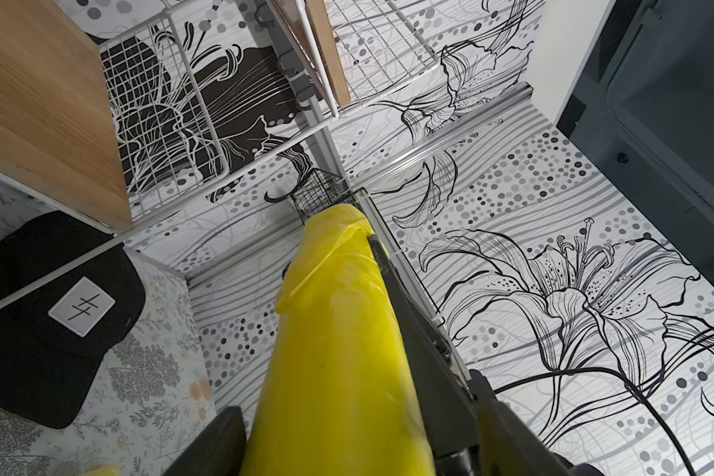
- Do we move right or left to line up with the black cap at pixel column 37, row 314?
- In the photo, the black cap at pixel column 37, row 314 is found to the left of the gripper.
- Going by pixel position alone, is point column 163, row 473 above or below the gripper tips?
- In the image, point column 163, row 473 is below the gripper tips.
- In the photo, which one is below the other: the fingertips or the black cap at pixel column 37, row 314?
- The fingertips appear below the black cap at pixel column 37, row 314 in the photo.
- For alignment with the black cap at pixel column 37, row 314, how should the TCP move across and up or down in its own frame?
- To center the black cap at pixel column 37, row 314 on the tool axis, the gripper moves 13.5 in left and 6.5 in down.
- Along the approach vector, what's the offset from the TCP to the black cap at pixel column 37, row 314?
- Ignoring sideways offset, the black cap at pixel column 37, row 314 is ahead of the fingertips along the tool axis by 9.0 in.
